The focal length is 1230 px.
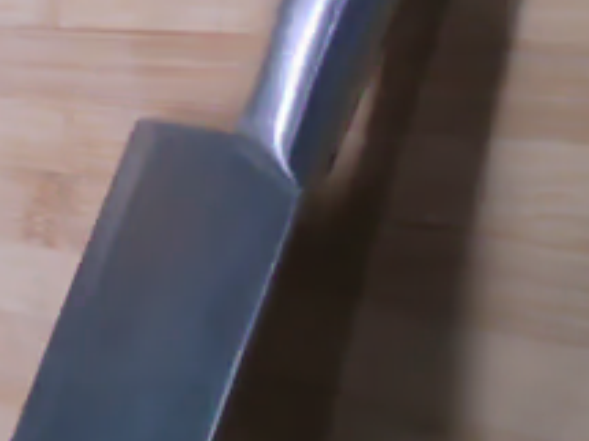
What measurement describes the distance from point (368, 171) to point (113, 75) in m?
0.081

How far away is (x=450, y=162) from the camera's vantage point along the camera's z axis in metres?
0.272

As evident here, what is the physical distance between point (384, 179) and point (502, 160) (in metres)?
0.028

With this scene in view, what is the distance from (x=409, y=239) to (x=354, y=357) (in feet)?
0.099

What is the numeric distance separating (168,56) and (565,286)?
11.6cm

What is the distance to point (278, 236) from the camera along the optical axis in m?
0.207

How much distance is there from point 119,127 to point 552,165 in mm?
117

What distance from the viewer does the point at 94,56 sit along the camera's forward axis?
32.7 cm

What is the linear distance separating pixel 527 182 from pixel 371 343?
5.1 centimetres

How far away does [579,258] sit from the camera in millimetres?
258

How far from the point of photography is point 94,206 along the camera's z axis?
0.326m

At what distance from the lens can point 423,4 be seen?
0.276 meters

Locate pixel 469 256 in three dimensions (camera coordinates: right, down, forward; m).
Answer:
(0.037, 0.007, 0.270)

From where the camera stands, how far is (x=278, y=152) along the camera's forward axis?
0.708 feet

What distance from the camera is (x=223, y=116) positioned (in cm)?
30.4

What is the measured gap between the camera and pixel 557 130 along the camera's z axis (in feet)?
0.854

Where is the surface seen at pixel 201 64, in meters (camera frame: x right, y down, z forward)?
(-0.023, -0.039, 0.308)

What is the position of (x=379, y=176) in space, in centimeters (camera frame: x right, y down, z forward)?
(1.9, -1.0, 28.1)
